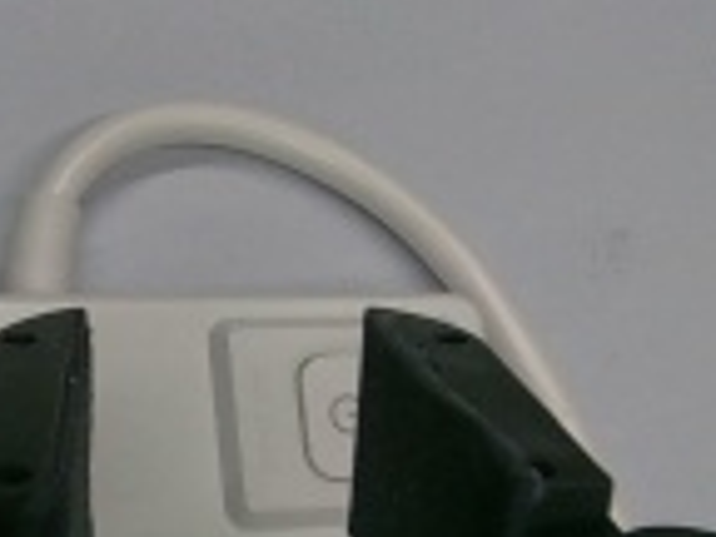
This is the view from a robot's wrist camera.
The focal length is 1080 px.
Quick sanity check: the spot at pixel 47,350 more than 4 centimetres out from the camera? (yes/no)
Yes.
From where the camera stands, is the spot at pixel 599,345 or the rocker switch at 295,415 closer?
The rocker switch at 295,415.
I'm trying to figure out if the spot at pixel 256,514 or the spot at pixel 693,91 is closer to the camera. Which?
The spot at pixel 256,514.
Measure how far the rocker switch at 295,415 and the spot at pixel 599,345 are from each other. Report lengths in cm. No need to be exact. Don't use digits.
Seven centimetres.
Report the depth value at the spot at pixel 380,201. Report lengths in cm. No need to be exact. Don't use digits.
Nineteen centimetres.
